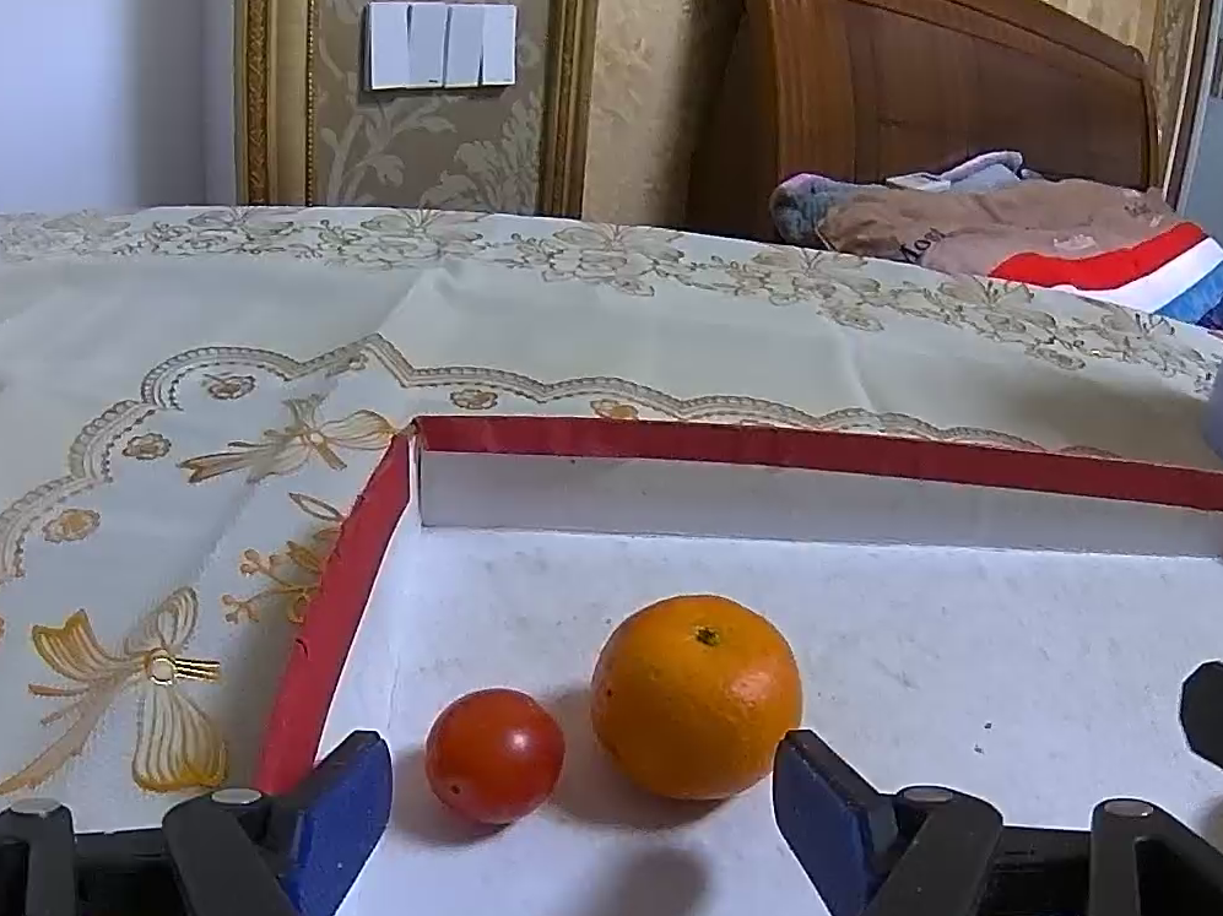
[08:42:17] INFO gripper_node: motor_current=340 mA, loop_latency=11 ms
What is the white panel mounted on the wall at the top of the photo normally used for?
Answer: Switching lights on and off
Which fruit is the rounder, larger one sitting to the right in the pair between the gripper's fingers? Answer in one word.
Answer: Mandarin
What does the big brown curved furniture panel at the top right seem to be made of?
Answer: It seems to be made of polished wood.
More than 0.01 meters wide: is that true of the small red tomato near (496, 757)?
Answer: Yes.
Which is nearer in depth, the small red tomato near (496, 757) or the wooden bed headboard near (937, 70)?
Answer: The small red tomato.
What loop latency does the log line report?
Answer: 11 ms
